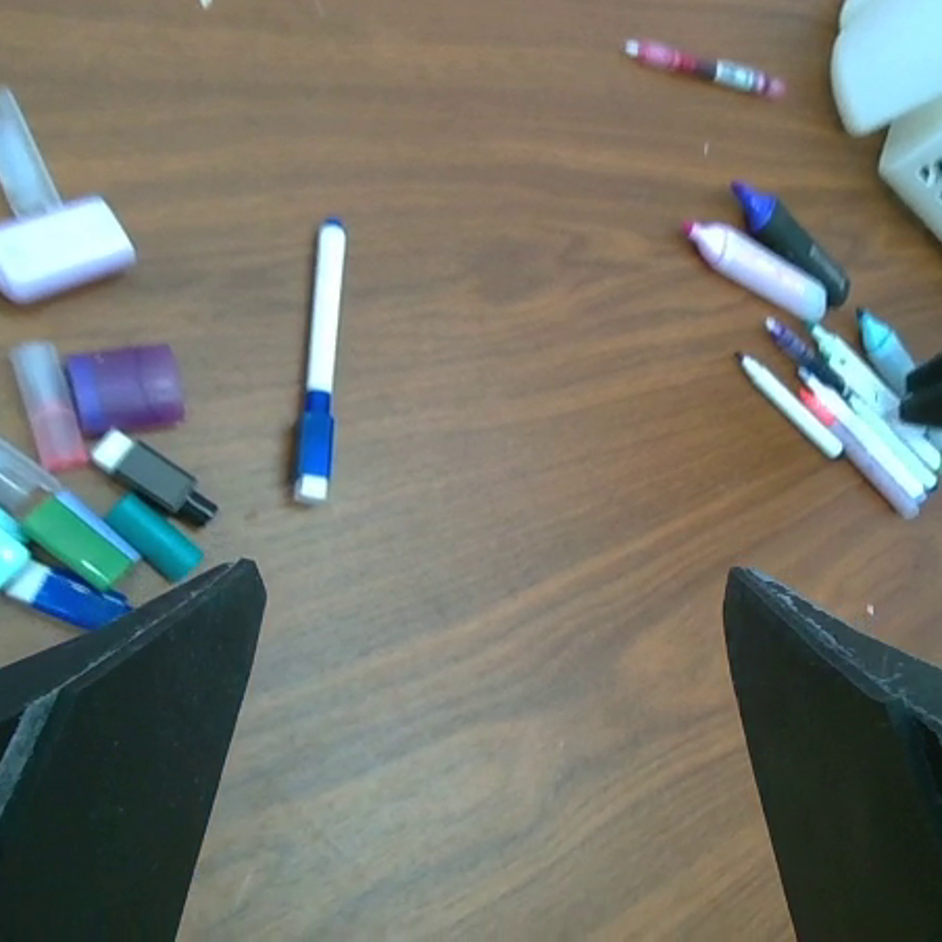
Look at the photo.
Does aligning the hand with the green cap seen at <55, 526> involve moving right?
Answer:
No.
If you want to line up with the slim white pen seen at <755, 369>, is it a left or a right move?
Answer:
Right.
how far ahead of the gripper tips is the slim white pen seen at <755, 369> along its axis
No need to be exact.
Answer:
23cm.
